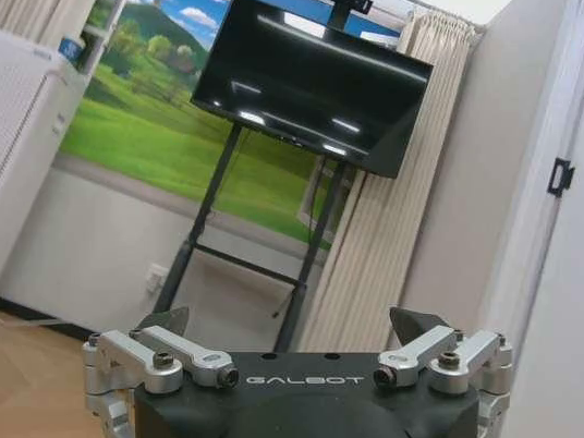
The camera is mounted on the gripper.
> distance camera pixel (190,211)
Use m. Number only.
1.98
> What is the true 3D distance from pixel (514,423) to pixel (150,71)? Use m. Number only.
2.01
> Relative to the camera, is pixel (514,423) farther off than pixel (472,258)? Reply YES or NO.
NO.
> Which one is deeper in the image, pixel (552,405) or pixel (262,61)?
pixel (262,61)
> Find the real distance, not the image one, between pixel (262,61) and pixel (112,313). Use m. Number only.
1.31
> Quick check: how far is pixel (190,211) from pixel (552,405)? Use m. Number only.
1.53
> What's the distance to pixel (150,71) from the camera position? Use m. Number only.
2.02
